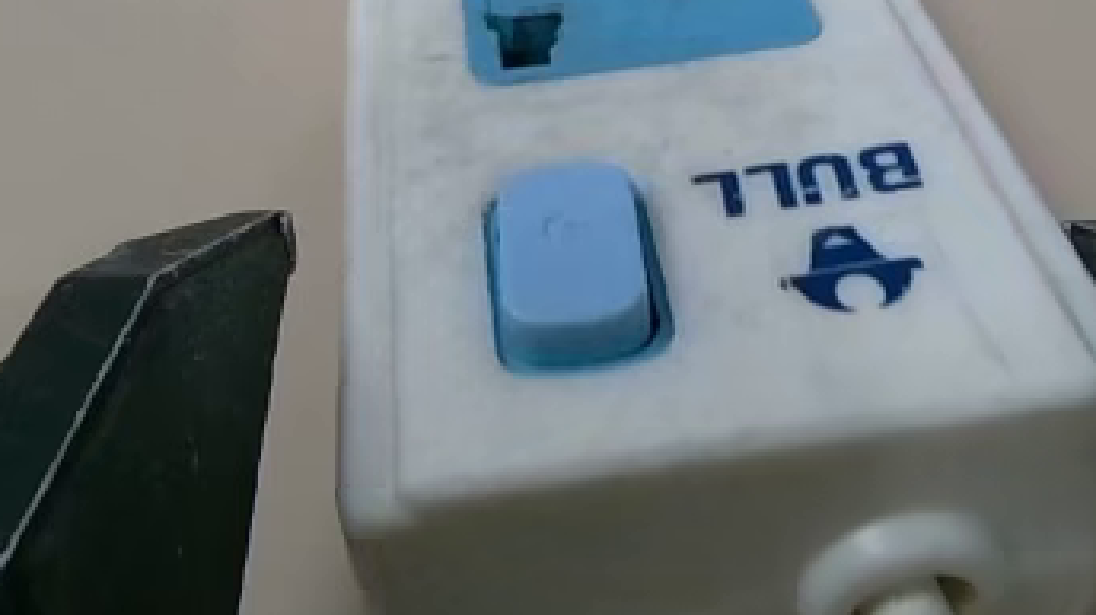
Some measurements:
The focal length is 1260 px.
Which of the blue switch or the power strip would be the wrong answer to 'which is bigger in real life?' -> The blue switch.
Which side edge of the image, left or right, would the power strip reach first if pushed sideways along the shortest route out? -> Right.
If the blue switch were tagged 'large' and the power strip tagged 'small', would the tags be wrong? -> Yes.
